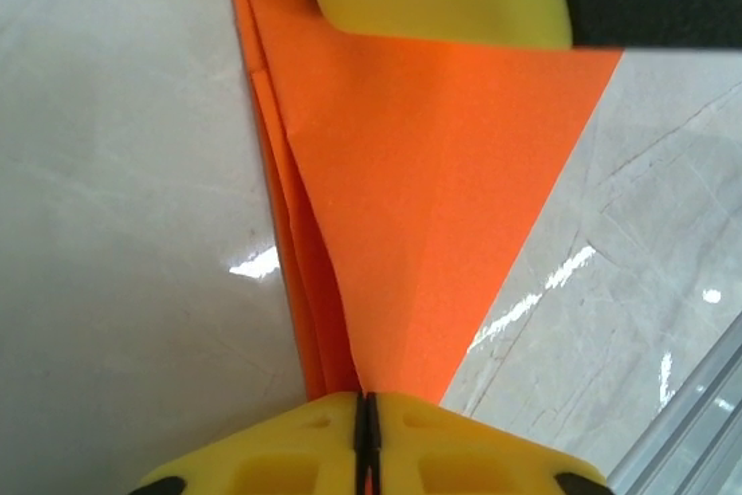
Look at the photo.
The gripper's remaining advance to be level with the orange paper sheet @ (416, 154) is 2.1 centimetres.
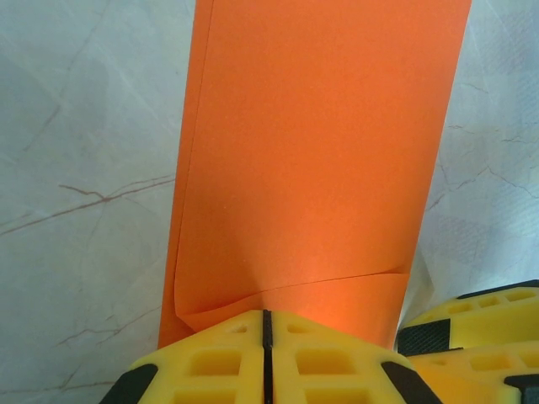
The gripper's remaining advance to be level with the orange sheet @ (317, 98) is 2.3 centimetres.
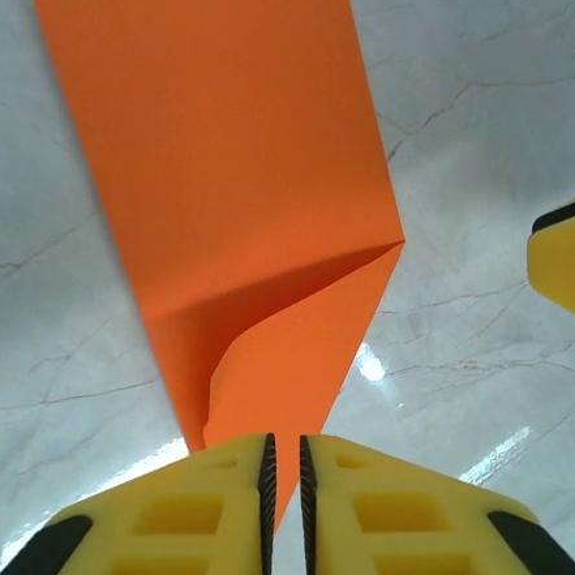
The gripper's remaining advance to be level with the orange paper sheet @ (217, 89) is 9.7 centimetres.
